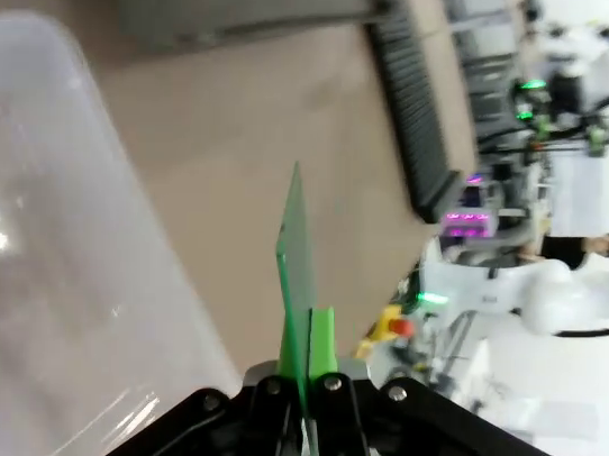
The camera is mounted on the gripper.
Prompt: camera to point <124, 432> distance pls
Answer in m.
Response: 0.3

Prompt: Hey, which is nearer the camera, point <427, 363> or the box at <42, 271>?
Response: box at <42, 271>

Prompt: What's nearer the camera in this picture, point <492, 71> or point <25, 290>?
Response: point <25, 290>

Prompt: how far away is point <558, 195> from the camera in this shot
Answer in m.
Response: 2.3

